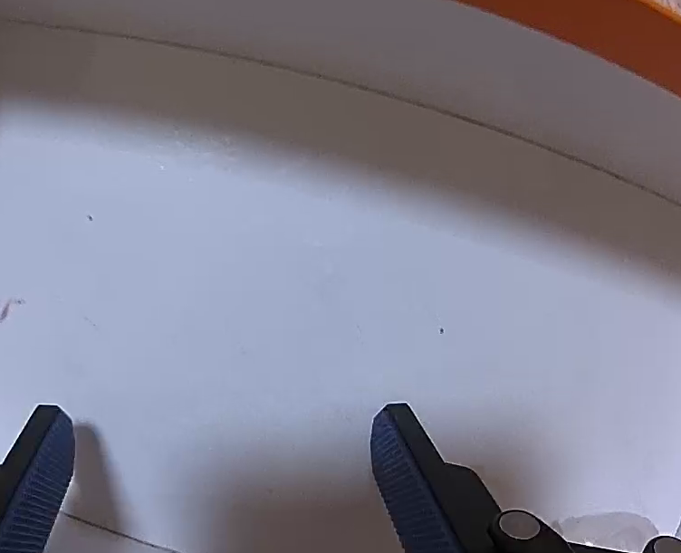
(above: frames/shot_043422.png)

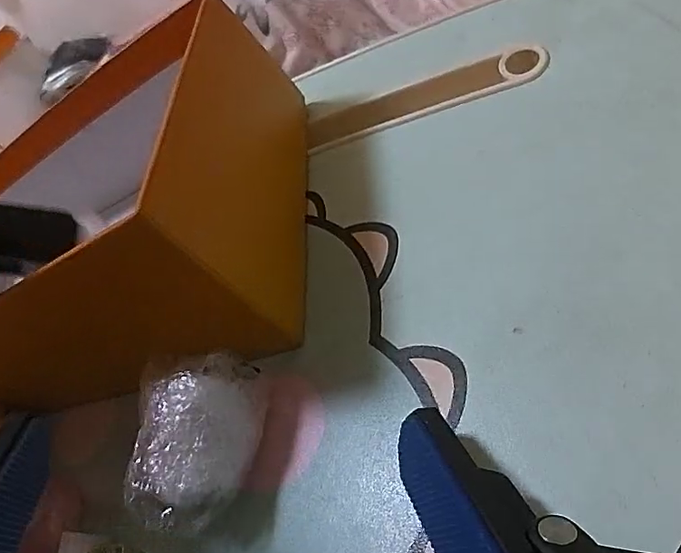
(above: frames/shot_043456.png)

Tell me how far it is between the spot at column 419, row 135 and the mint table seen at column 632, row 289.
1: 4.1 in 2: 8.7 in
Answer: 1
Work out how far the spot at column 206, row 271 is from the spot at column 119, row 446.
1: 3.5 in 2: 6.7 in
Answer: 1
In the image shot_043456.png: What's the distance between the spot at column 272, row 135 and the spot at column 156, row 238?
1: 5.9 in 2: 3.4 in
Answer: 2
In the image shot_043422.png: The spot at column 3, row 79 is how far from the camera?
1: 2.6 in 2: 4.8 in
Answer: 2
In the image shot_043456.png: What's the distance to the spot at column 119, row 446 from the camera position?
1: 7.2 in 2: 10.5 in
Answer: 1
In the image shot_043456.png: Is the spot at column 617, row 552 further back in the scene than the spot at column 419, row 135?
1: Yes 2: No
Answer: 2
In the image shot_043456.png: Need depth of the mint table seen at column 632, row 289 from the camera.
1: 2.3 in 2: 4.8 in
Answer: 2
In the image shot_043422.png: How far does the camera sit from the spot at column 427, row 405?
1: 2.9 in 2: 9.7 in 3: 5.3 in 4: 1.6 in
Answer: 3
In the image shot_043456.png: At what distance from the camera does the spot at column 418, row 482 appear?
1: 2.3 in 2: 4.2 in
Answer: 2
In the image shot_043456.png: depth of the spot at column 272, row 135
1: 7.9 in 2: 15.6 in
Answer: 1
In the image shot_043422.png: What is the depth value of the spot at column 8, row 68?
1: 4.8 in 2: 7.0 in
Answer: 1
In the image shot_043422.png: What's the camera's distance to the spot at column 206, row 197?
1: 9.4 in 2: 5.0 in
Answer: 2
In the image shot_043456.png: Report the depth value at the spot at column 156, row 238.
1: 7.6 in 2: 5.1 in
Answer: 2
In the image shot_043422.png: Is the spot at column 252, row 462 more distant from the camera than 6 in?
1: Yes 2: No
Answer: 2
